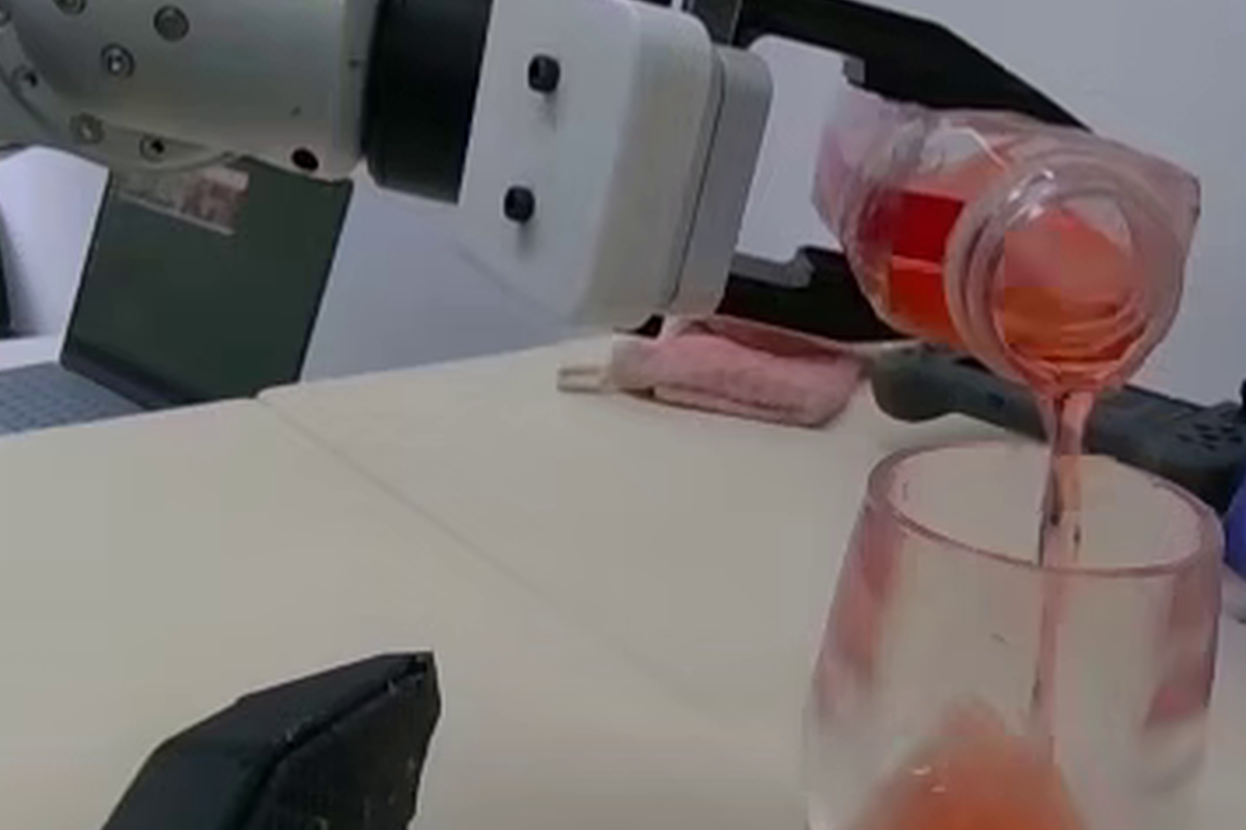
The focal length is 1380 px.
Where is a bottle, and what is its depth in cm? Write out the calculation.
Pixel: (1016, 243)
Endpoints: (971, 356), (1023, 120)
Size in pixels = sqrt((1023 - 971)**2 + (356 - 120)**2) = 242 px
Actual size ~ 4.2 cm
Distance = focal length * actual size / size in pixels = 1380 * 4.2 / 242 = 24.0 cm
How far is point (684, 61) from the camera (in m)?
0.188
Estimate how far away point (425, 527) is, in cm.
60.6
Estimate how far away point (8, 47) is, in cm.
23.0
